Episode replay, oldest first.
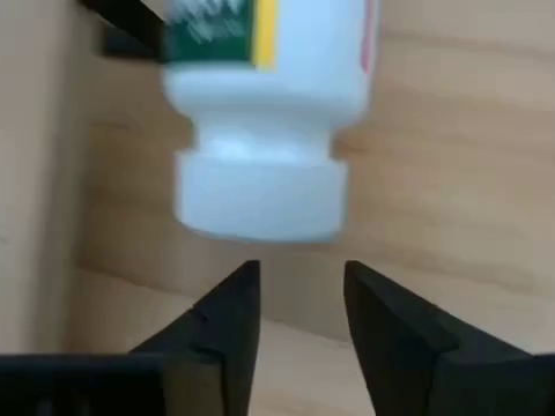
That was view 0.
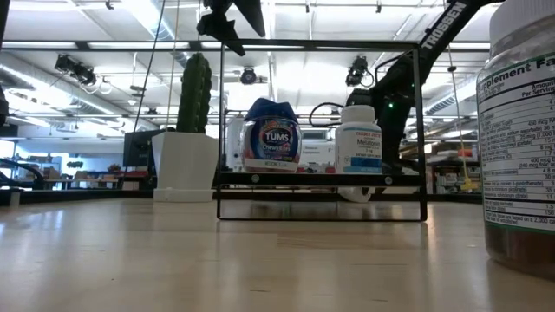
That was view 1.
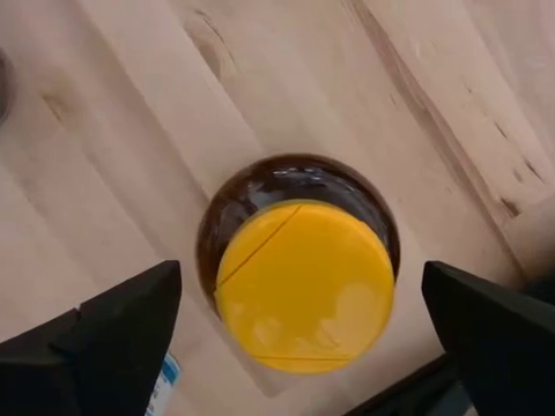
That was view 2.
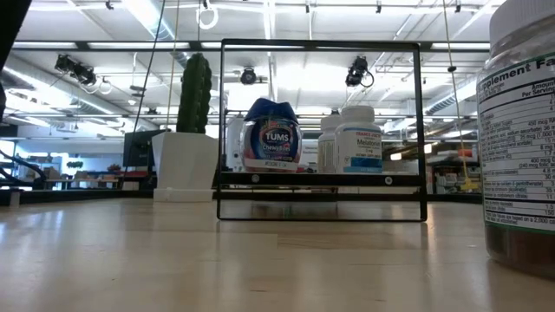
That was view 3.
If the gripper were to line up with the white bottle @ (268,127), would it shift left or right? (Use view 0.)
Should be left.
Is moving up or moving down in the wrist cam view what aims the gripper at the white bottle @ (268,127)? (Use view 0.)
In the picture, up.
